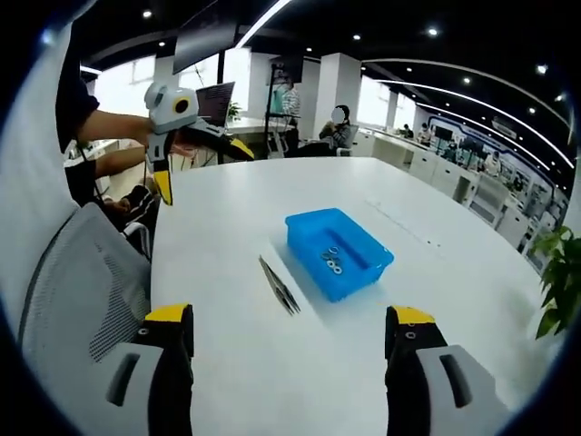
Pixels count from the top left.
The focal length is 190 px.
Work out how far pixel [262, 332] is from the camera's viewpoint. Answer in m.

0.211m.

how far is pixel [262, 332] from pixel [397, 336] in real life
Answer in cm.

18.5cm.

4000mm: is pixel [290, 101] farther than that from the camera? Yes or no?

No.

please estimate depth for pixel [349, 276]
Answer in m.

0.301m.

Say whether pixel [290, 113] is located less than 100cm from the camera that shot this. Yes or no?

No.

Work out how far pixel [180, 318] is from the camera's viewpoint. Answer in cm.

8.4cm.

